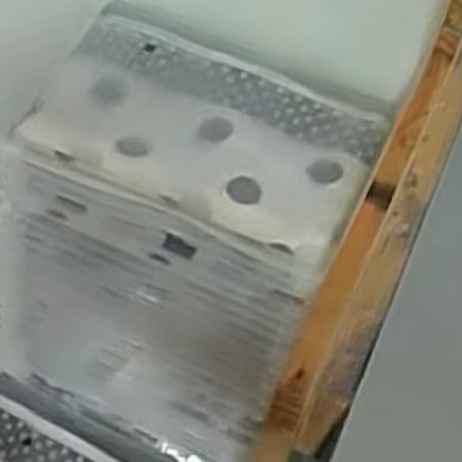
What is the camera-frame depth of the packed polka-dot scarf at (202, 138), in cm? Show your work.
Edges: (58, 66), (353, 203)
Real span across the view ≈ 20.7 cm
Span in the image = √((353 - 58)² + (203 - 66)²) = 325 px
Focal length ≈ 1030 px
Distance = focal length × real span / span in the image = 1030 × 20.7 / 325 = 65.6 cm
